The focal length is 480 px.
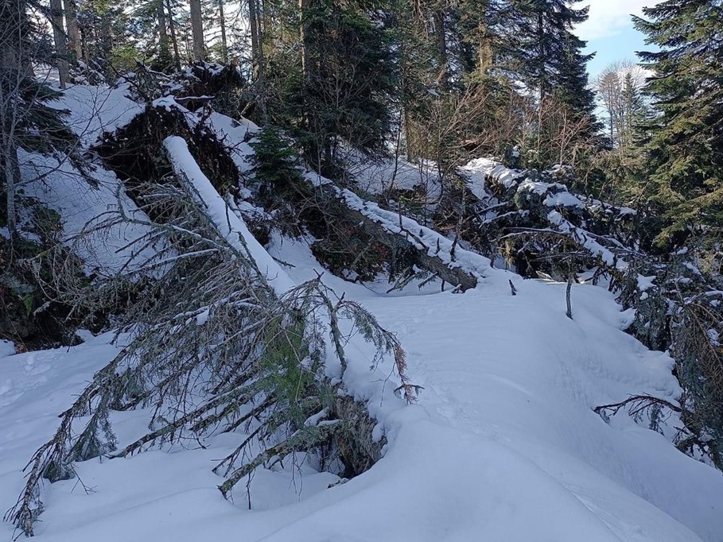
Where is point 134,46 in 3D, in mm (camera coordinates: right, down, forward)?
(-8215, -8115, 17347)

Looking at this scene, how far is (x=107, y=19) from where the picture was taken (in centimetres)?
1677

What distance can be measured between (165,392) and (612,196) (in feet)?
54.8

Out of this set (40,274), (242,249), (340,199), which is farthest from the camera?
(340,199)

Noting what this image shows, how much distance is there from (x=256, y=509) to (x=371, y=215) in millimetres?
7864

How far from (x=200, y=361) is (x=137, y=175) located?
7177mm

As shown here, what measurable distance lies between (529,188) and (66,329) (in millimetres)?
9945

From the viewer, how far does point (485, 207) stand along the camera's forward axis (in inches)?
539

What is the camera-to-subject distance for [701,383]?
16.2 ft

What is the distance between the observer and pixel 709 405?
15.7 ft

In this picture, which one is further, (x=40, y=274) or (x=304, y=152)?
(x=304, y=152)

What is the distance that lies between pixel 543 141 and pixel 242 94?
33.5 feet

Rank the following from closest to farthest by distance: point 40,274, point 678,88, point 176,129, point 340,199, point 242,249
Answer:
point 242,249
point 40,274
point 176,129
point 340,199
point 678,88

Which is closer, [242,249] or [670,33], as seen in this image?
[242,249]

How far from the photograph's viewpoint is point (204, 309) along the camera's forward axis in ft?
12.5

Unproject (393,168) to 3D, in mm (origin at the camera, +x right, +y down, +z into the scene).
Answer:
(1022, -3301, 15346)

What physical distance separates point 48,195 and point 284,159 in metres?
4.28

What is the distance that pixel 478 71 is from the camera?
1796cm

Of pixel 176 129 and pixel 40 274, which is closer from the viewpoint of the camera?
pixel 40 274

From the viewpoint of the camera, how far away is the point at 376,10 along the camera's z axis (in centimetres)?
1211

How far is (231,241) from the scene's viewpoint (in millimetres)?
5353

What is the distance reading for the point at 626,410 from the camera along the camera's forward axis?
5513mm

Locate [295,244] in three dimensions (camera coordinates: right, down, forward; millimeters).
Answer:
(-1526, -615, 11087)
